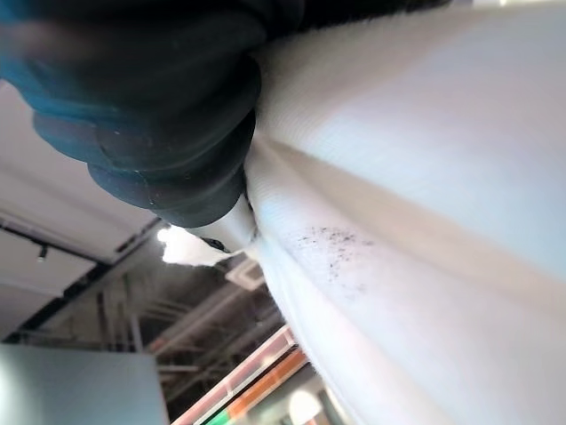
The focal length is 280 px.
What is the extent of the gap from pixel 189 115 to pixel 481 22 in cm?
6.8

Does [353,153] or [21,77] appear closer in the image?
[21,77]

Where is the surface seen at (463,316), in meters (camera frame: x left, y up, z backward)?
(-0.048, -0.028, -0.076)

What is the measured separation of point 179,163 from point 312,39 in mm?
49

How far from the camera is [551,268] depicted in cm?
6.2

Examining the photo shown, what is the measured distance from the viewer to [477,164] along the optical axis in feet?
0.22

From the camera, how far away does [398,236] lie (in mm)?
84

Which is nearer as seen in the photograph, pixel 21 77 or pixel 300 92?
pixel 21 77

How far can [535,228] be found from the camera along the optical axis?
2.46 inches

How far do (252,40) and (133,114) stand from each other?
0.107 ft

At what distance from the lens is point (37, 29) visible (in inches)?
1.49

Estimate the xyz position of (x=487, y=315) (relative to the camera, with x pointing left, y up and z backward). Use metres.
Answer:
(-0.053, -0.027, -0.074)

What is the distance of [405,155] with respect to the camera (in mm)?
73

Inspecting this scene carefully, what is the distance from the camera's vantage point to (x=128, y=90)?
0.06m

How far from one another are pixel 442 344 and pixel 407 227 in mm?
33

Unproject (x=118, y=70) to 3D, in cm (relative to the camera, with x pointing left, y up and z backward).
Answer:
(3.0, 2.6, -5.2)

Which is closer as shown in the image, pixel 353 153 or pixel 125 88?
pixel 125 88

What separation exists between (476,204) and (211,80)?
6.9 centimetres

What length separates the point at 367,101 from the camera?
0.250 ft

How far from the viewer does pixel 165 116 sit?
63mm
